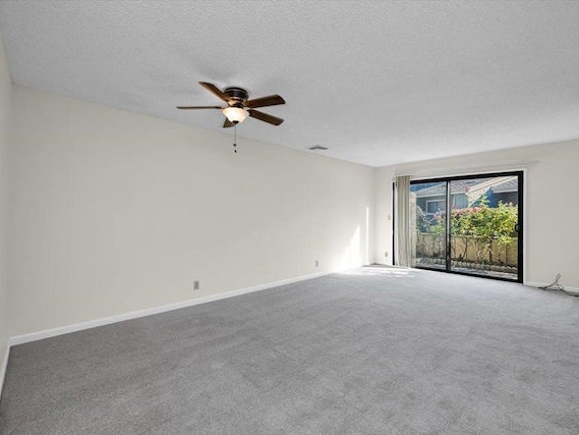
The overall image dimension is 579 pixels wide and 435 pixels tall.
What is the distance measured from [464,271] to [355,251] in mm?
2322

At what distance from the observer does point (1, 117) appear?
7.47ft

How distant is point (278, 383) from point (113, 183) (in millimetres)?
2899

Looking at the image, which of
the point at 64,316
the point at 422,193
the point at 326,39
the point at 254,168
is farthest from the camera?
the point at 422,193

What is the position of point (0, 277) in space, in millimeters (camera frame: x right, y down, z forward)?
(-2242, 466, 2345)

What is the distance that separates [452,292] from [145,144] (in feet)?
16.5

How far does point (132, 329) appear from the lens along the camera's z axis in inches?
130

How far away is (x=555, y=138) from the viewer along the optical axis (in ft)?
15.2

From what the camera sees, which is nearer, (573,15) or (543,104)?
(573,15)

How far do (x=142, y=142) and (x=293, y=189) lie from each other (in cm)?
270

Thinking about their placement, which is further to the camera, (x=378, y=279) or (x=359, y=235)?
(x=359, y=235)

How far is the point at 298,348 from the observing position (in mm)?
2811

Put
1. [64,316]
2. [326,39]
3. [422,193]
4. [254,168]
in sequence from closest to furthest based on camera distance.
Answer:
1. [326,39]
2. [64,316]
3. [254,168]
4. [422,193]

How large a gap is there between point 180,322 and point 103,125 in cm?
246

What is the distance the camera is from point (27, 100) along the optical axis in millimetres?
3016

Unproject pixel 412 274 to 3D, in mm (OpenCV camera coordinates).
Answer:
(2600, 1199, 6151)

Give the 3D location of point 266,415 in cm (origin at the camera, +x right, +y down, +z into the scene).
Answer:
(-15, 128, 191)

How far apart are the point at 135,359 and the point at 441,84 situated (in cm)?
378

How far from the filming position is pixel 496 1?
1714 mm

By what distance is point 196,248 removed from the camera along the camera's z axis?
4.26 meters

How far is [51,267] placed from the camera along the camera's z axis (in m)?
3.14

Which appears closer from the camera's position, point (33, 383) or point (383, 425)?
point (383, 425)

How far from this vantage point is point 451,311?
12.6 ft
